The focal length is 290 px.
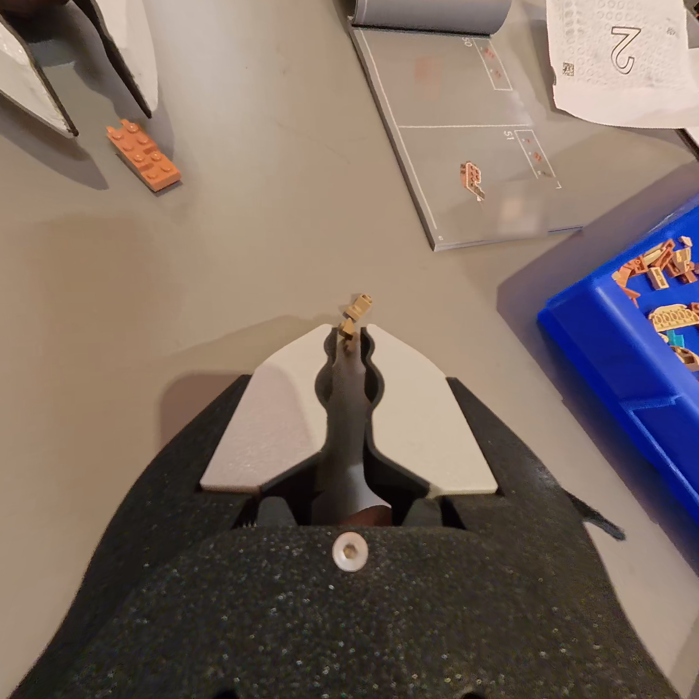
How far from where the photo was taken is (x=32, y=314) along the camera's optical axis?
0.130 meters

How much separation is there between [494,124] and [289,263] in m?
0.200

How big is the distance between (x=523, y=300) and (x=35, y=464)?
25.9cm

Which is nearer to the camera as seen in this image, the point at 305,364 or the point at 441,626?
the point at 441,626

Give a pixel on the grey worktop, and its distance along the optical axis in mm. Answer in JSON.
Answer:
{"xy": [264, 226], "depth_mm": 165}

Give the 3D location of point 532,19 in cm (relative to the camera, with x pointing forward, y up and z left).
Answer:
(27.9, 31.4, -17.5)

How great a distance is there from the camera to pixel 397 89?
8.34 inches

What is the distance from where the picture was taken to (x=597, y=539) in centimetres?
15.5

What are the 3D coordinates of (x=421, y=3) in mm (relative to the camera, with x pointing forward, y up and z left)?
(212, 250, -52)

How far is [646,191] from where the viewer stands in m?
0.245

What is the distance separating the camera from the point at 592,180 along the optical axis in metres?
0.234

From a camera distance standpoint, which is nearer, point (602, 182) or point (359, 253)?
point (359, 253)

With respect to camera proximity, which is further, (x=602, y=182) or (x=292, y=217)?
(x=602, y=182)

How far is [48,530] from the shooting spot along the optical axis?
112mm

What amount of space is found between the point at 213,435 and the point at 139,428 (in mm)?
78

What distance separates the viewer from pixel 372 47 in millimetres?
217

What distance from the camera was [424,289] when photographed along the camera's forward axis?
0.176 m

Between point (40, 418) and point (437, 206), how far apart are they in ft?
0.760
